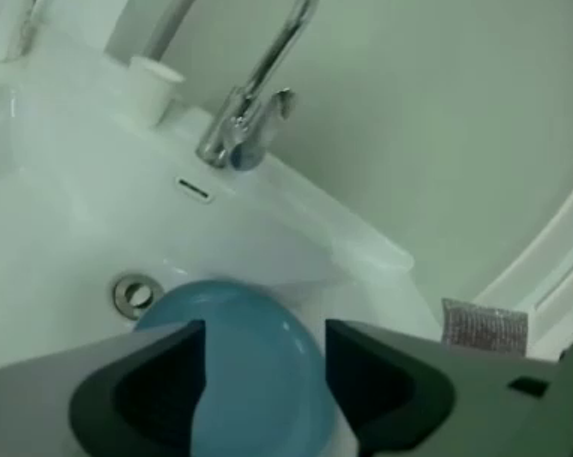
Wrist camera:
Operator: How far away does the drain near (135, 297) sit from the point where this was shot? (in inches) Tell me briefly.
Robot: Roughly 9.7 inches.
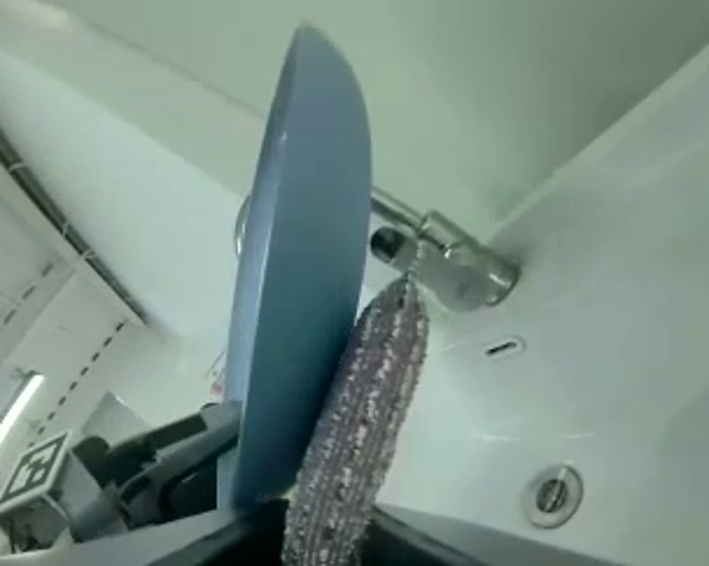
Operator: How far away does the scrubber near (351, 453) sit from the point where this was shot? (in inches) Tell me briefly.
Robot: Roughly 3.3 inches.
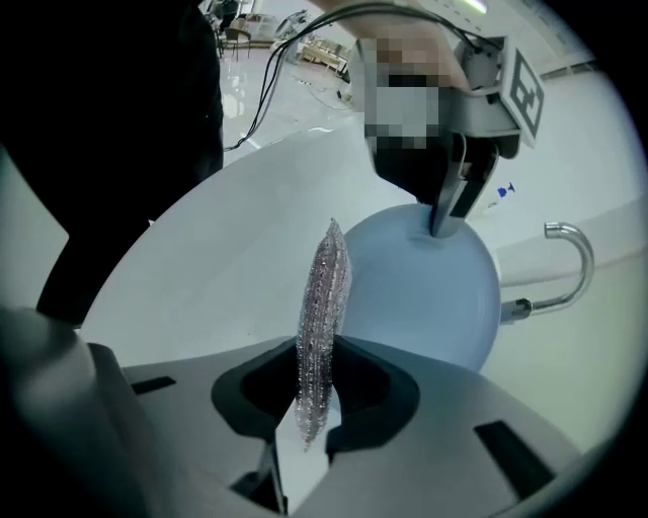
Operator: How far away does the scrubber near (321, 305) sit from the point where this was shot? (in inches) Tell me briefly.
Robot: Roughly 3.5 inches.
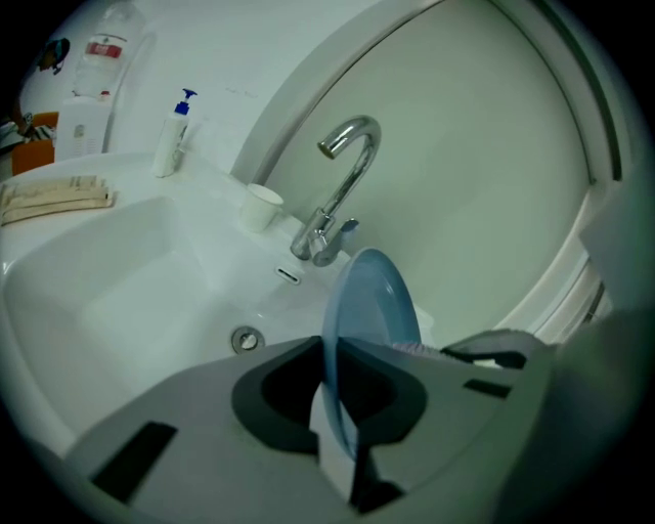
Operator: How far away does point (214, 269) sit from the point where this was shot? (in inches) Tell me briefly.
Robot: Roughly 10.9 inches.
